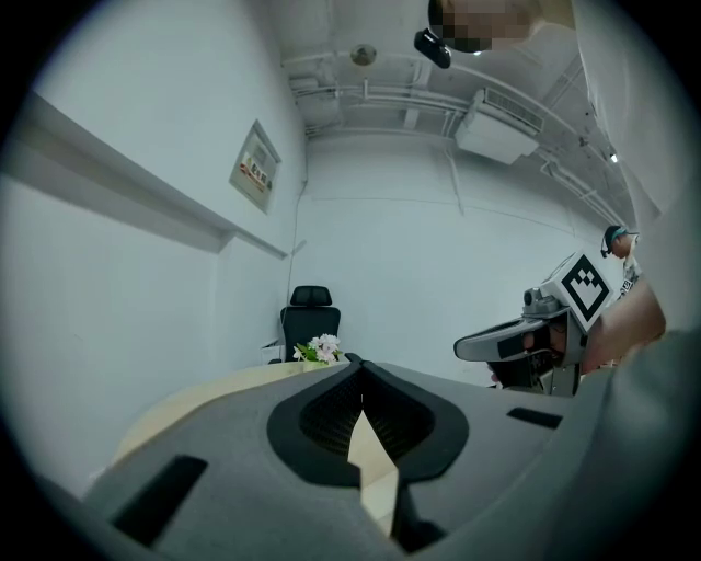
what depth is the spot at pixel (413, 254) at
Answer in metres. Round it.
1.6
depth from camera for the spot at pixel (284, 193)
Answer in metres. Round it.
1.4
For the log: distance between the spot at pixel (503, 304) and the spot at pixel (284, 193)? Answer in metres. Round it.
2.6
